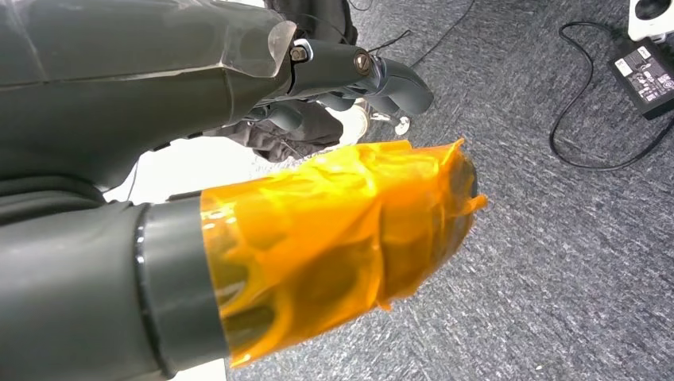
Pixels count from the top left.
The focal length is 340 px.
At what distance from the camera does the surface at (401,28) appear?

36.6 inches.

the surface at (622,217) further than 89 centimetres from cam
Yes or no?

No.

